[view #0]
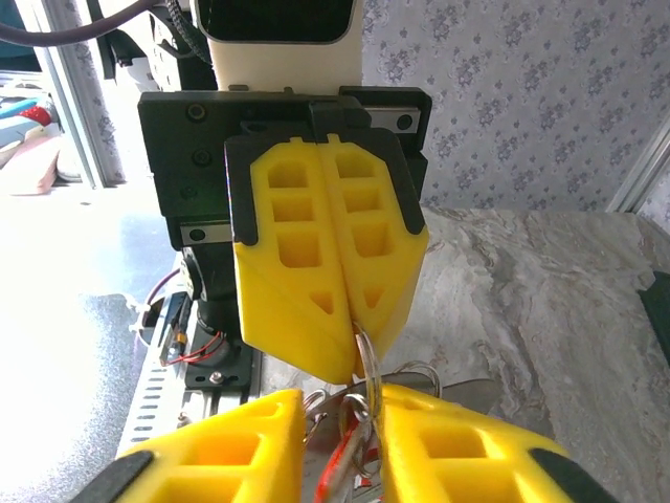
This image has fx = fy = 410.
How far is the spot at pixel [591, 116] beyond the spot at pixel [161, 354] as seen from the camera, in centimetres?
Roughly 27.3 cm
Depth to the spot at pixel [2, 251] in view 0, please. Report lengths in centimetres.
Roughly 56.4 cm
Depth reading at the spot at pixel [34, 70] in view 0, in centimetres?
Roughly 103.3 cm
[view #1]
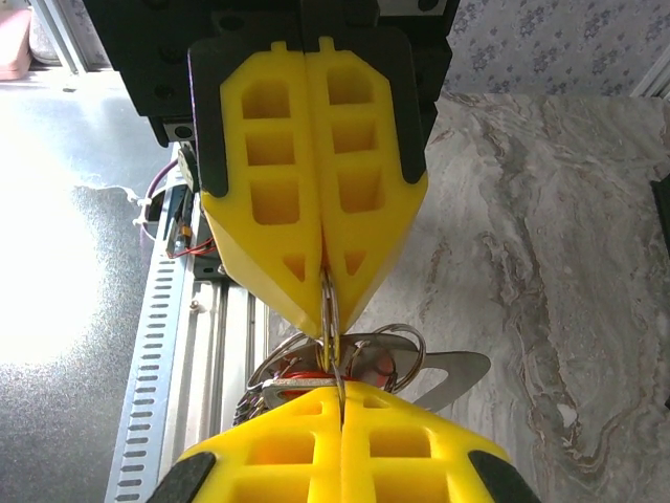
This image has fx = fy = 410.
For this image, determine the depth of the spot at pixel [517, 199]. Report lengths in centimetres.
Roughly 56.0 cm
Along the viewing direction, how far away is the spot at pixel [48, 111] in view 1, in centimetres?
Roughly 58.3 cm
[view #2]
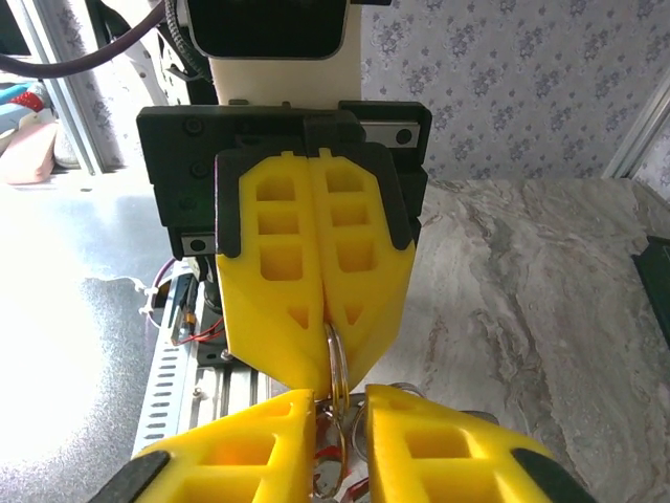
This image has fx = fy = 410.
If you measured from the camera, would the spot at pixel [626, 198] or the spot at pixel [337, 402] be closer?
The spot at pixel [337, 402]
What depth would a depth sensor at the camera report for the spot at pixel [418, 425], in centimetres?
Roughly 7.2 cm
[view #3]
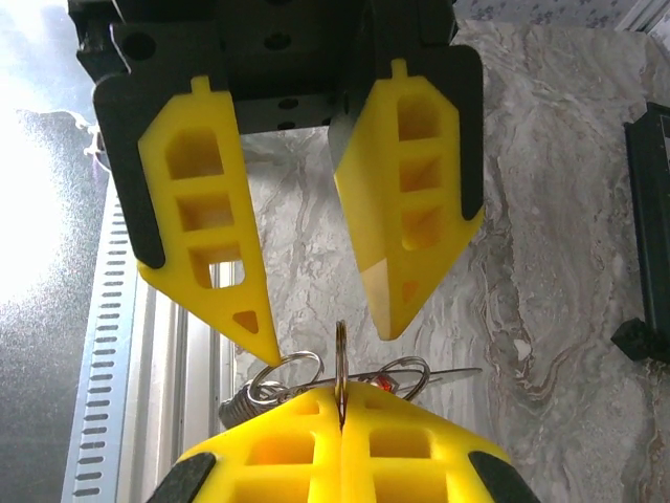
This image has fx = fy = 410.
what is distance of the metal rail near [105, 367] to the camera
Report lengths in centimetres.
Roughly 35.9 cm
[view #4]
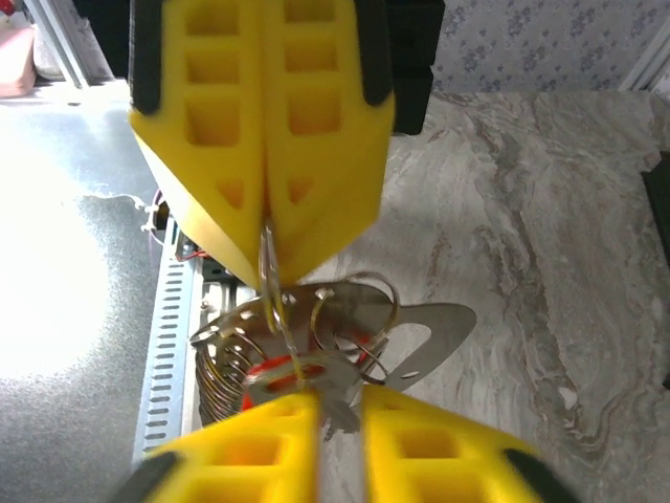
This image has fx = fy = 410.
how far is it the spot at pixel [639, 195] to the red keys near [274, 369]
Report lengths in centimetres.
Roughly 68.5 cm
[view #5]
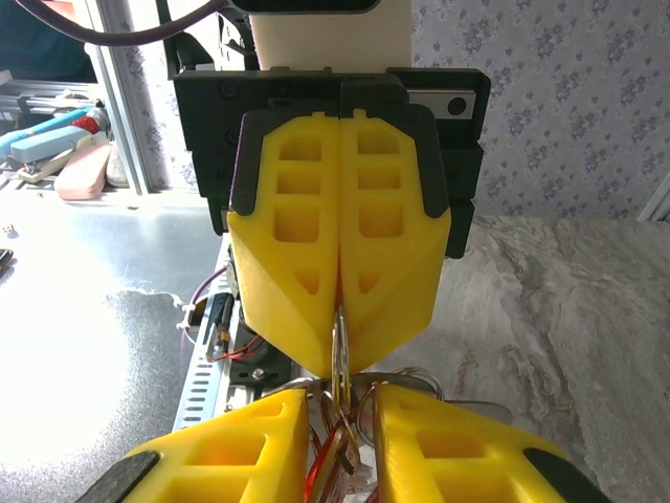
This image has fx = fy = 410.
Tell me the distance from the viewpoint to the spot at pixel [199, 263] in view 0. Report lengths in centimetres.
Roughly 39.1 cm
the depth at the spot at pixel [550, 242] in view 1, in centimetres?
Roughly 52.0 cm
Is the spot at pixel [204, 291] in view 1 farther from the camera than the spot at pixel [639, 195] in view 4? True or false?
False
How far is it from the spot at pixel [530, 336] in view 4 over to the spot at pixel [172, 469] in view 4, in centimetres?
Roughly 46.0 cm
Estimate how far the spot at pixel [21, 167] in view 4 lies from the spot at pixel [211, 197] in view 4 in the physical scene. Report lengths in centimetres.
Roughly 63.4 cm
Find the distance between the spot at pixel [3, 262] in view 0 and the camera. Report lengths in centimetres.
Roughly 55.1 cm
